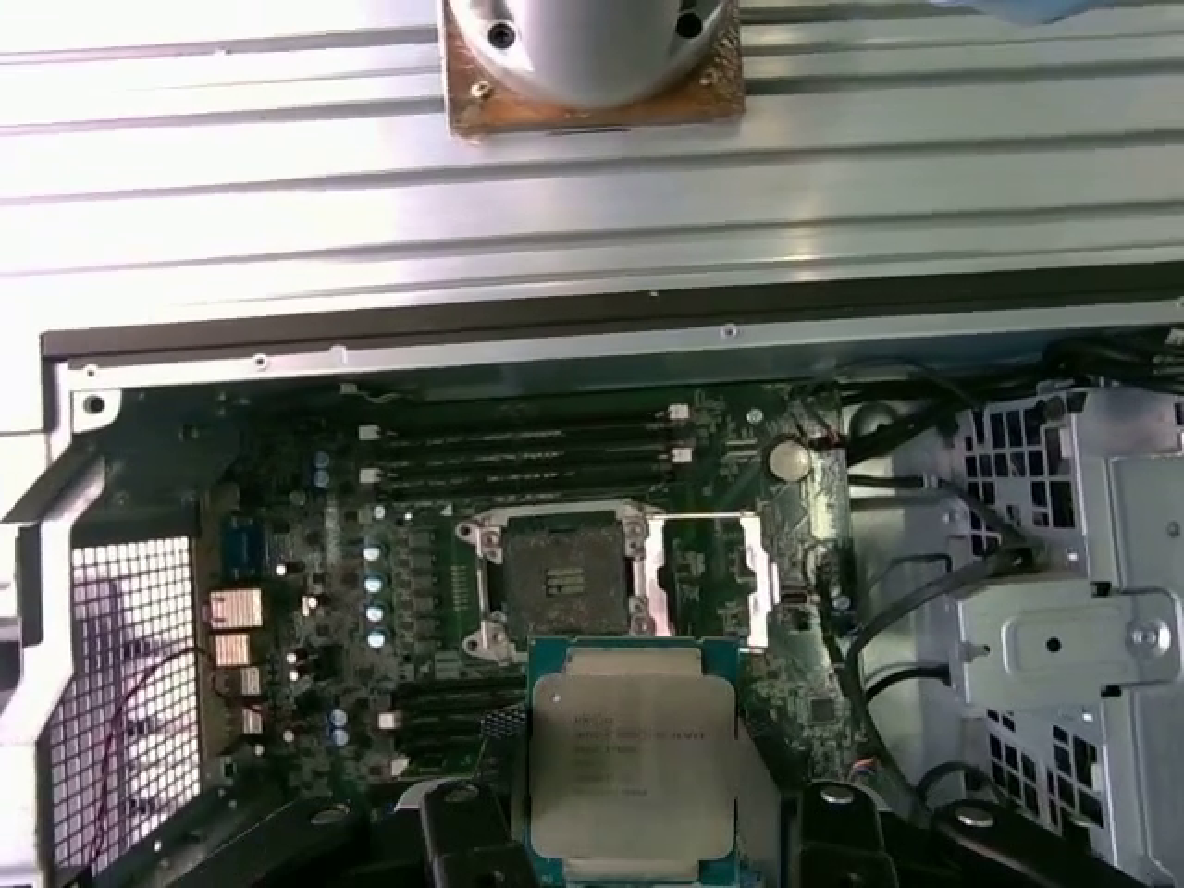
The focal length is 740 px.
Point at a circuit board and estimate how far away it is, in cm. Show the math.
Location: (692, 498)
Edge pixels: (263, 596), (844, 581)
Size in pixels = sqrt((844 - 263)^2 + (596 - 581)^2) = 581 px
Actual size ≈ 28.0 cm
Distance from the camera = focal length * actual size / size in pixels = 740 * 28.0 / 581 = 35.7 cm
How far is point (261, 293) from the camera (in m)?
0.387
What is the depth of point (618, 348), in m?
0.215
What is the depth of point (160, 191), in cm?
38.9
